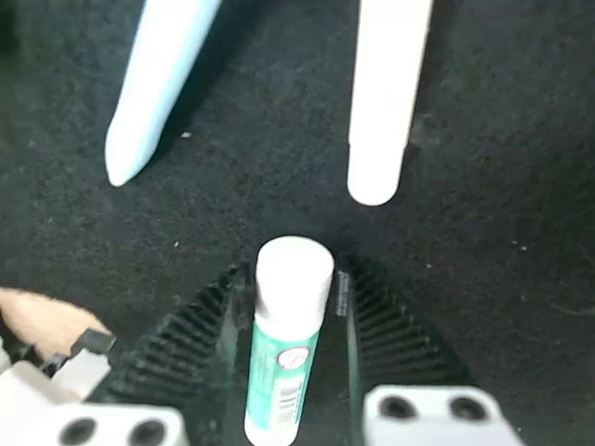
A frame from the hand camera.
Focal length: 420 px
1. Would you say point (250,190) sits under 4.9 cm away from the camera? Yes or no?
no
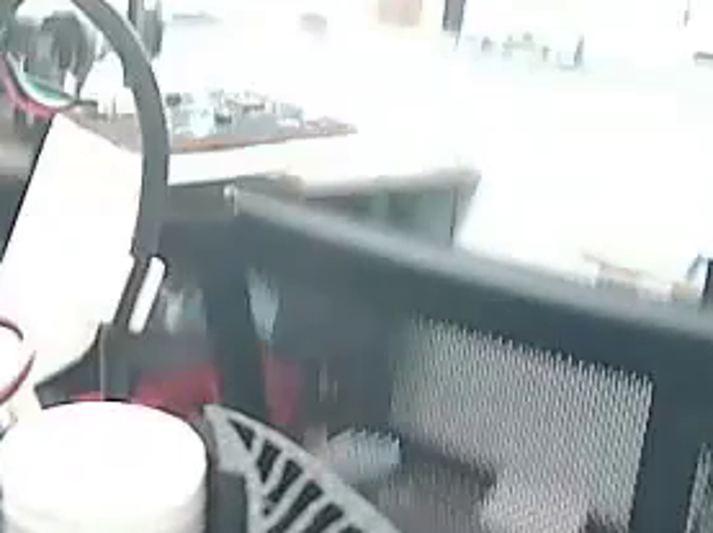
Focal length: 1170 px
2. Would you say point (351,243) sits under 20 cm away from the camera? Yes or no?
no
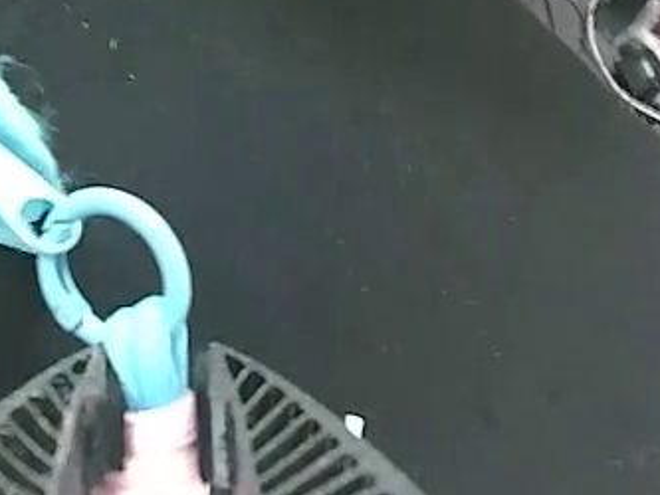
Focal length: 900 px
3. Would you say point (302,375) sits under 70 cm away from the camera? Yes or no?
yes
